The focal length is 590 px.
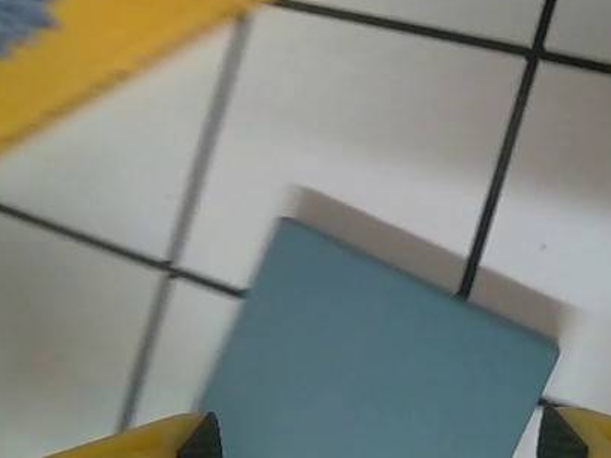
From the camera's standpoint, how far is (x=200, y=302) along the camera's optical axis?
0.209m

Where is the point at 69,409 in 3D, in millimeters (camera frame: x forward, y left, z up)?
(225, 85, -66)

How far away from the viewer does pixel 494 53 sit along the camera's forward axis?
0.179m

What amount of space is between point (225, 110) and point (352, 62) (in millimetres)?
48

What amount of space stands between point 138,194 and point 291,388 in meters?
0.092

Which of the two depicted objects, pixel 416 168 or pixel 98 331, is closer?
pixel 416 168

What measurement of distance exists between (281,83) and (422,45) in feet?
0.162

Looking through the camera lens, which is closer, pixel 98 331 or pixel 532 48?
pixel 532 48

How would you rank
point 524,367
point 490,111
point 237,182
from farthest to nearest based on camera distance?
point 237,182
point 490,111
point 524,367

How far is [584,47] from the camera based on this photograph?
16.9 cm

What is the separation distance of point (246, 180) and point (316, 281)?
0.156ft

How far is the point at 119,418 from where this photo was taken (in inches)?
8.56

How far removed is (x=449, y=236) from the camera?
0.180 m

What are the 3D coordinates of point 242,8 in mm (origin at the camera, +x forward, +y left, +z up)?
(204, 21, 75)

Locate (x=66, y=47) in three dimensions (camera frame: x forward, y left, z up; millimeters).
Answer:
(221, 85, 65)

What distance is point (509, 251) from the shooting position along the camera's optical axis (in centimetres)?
17.4

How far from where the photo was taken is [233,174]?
0.682 feet

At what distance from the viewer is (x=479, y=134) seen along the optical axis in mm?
179

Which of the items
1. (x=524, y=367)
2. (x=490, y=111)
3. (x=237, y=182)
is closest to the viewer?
(x=524, y=367)

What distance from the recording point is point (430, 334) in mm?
166

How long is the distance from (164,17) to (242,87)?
0.035m

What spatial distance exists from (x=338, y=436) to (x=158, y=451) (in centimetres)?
10.4

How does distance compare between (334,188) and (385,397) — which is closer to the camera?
(385,397)
